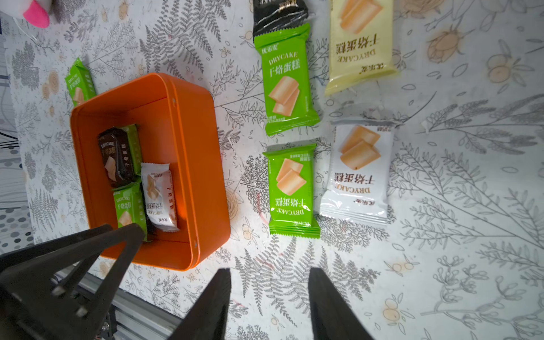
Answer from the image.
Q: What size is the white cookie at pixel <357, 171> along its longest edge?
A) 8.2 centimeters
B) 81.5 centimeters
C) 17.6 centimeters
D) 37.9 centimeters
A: A
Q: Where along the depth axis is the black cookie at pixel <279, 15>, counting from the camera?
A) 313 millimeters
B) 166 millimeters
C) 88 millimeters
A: B
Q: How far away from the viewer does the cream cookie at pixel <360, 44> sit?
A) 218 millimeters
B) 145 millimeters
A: B
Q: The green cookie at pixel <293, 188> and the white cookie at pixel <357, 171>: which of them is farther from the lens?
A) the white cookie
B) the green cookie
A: B
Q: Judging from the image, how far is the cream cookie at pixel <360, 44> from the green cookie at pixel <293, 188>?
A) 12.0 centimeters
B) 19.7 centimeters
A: A
